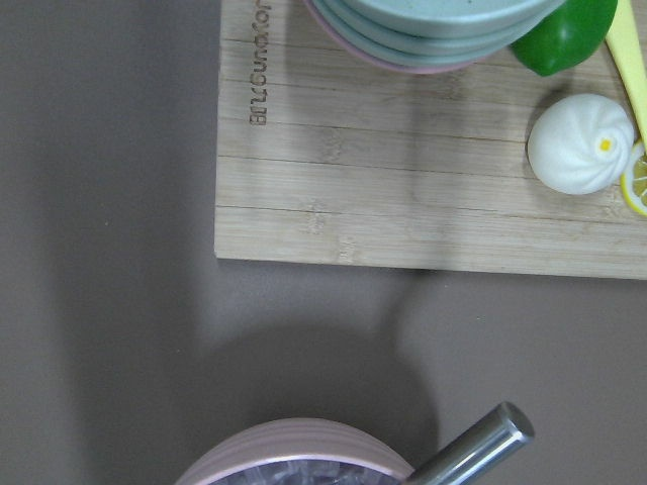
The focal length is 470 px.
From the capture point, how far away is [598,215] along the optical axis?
31.1cm

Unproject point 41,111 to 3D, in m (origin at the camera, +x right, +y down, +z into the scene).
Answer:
(-0.174, -0.080, 0.286)

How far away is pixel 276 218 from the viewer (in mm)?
294

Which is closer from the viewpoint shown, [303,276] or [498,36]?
[498,36]

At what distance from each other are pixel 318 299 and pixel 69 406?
0.614 ft

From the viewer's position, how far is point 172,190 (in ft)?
0.985

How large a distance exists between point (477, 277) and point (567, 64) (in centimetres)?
14.3

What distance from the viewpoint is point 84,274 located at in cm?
30.6

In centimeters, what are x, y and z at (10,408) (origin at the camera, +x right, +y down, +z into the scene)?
(-21.5, 11.5, 31.8)

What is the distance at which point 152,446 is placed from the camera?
1.084ft

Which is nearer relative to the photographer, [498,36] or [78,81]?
[498,36]

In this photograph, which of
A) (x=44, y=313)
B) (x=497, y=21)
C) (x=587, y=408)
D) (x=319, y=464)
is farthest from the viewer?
(x=587, y=408)

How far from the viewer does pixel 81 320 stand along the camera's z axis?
31.1cm

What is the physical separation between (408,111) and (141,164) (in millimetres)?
171

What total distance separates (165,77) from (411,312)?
223mm

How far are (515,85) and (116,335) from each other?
0.306 m

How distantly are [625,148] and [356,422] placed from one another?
249 millimetres

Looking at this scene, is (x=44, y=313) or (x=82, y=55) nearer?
(x=82, y=55)

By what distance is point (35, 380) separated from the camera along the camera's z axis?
0.316 m

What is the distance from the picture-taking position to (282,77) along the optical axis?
0.916 feet

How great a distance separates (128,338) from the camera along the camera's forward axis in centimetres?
31.6

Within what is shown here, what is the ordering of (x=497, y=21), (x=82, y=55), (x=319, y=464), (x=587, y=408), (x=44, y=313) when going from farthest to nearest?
(x=587, y=408)
(x=44, y=313)
(x=82, y=55)
(x=319, y=464)
(x=497, y=21)

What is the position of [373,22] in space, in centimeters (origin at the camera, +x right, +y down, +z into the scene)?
(2.0, -8.8, 18.8)
